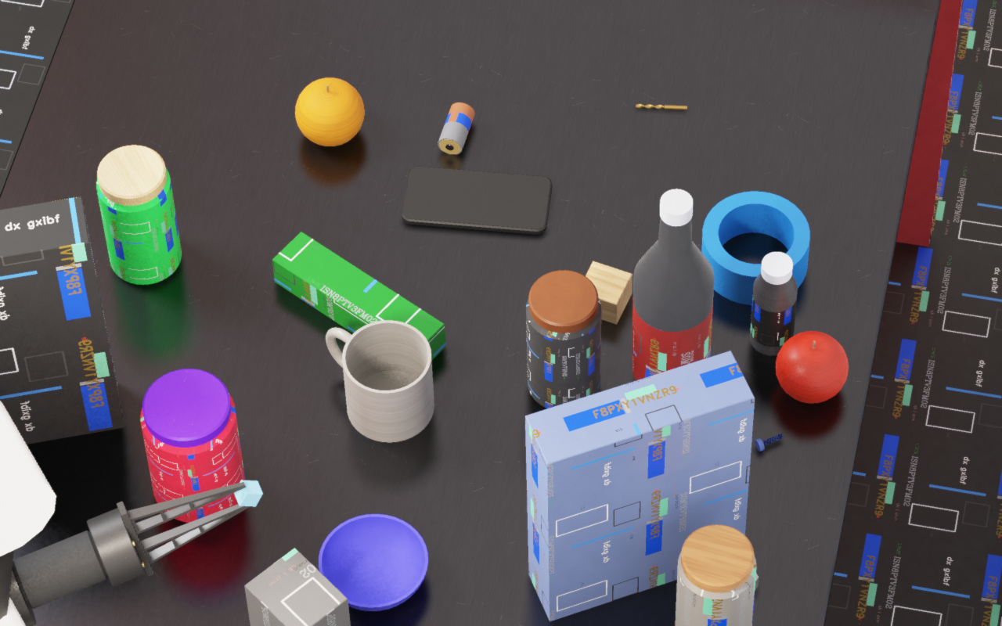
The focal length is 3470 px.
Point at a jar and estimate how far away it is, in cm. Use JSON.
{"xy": [138, 214], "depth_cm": 340.3}
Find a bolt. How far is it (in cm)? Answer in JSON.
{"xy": [762, 444], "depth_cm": 336.2}
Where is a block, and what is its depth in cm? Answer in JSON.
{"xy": [610, 289], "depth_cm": 344.5}
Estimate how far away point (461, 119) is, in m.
3.589
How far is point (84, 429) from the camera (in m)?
3.390
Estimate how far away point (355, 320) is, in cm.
343.8
